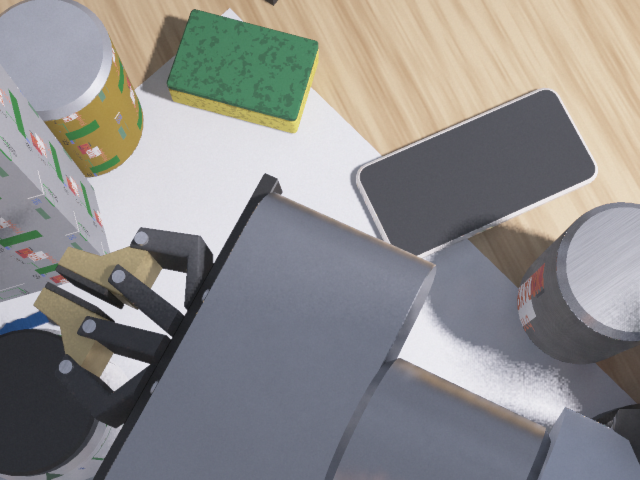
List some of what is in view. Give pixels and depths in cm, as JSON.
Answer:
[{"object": "phone", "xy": [476, 174], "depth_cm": 62.1}, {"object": "can", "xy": [586, 288], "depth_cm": 50.0}]

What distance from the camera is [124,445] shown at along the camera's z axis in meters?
0.306

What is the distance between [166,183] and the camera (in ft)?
2.059

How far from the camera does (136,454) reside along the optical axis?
305 millimetres

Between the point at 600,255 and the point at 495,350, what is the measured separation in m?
0.121

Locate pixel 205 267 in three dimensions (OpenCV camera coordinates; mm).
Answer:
(-39, 9, 333)

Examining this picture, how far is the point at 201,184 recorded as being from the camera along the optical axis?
62.8 cm

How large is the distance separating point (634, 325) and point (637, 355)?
11.7 cm

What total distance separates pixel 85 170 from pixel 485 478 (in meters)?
0.400

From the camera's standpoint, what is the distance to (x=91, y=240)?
1.819 feet

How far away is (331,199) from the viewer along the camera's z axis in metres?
0.626

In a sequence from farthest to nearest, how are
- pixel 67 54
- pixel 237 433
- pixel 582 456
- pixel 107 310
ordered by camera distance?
pixel 107 310
pixel 67 54
pixel 237 433
pixel 582 456

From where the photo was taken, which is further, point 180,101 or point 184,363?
point 180,101

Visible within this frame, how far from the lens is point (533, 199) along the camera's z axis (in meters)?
0.618

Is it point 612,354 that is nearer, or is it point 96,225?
point 612,354

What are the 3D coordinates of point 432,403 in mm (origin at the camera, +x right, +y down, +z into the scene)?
(34, 49, 291)

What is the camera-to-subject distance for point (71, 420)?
1.618ft

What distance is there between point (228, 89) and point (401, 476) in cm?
37.8
